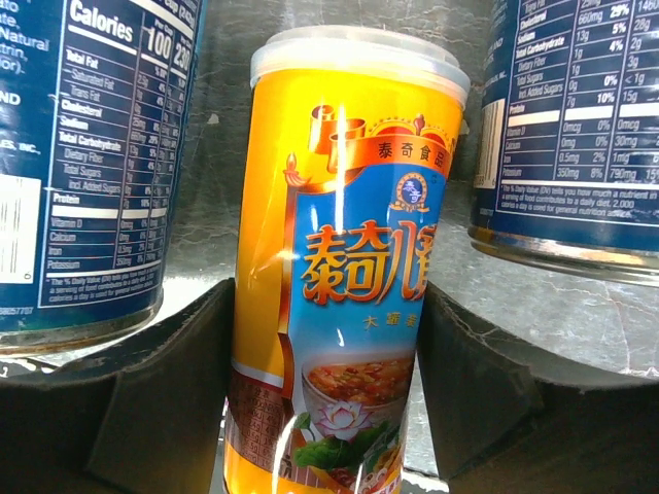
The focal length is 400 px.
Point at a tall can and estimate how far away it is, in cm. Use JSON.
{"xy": [357, 110], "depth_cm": 9.2}
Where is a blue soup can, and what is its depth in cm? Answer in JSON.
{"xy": [97, 72], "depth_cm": 8.5}
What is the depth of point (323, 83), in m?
0.092
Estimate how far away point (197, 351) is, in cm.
10.1
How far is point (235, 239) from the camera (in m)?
0.168
